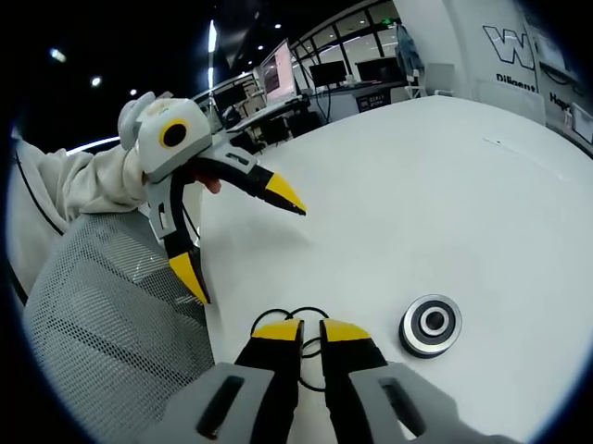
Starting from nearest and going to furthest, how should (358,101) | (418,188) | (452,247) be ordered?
1. (452,247)
2. (418,188)
3. (358,101)

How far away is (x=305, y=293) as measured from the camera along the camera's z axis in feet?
0.54

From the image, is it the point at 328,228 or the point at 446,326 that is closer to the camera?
the point at 446,326

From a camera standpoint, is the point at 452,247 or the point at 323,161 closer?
the point at 452,247

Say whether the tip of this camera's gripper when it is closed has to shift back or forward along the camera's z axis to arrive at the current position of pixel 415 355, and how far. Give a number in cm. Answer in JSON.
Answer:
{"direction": "back", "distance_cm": 3.4}

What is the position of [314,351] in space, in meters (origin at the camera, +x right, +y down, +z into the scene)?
(0.006, 0.092, 0.124)

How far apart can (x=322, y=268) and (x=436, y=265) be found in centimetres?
10.4

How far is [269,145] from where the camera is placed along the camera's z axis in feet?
11.36

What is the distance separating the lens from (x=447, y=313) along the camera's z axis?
0.303ft

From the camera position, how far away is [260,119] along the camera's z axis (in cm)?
58.2

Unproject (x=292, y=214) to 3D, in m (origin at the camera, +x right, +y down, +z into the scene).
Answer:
(-0.018, -0.018, 0.262)

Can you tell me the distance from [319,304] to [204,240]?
0.23 meters

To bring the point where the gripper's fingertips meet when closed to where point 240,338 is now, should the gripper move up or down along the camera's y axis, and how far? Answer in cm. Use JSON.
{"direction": "down", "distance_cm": 3.7}

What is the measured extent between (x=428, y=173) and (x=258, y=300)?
27.0 cm

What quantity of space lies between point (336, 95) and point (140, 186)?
7.401 ft

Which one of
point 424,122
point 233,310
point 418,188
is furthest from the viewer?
point 424,122

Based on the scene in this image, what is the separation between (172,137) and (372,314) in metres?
0.21

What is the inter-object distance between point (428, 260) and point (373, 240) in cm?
5.8

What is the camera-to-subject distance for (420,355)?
0.09 metres

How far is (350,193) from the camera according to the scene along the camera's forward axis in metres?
0.25

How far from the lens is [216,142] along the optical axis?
0.598 ft

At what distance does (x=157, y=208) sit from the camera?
147 millimetres

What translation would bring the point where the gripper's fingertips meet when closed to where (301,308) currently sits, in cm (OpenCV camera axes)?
(-0.8, 0.6, 3.0)

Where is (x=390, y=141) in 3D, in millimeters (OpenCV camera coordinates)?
(170, -172, 343)

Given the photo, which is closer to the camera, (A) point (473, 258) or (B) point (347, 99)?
(A) point (473, 258)

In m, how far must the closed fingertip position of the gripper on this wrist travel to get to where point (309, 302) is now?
0.03

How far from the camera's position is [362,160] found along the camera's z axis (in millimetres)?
314
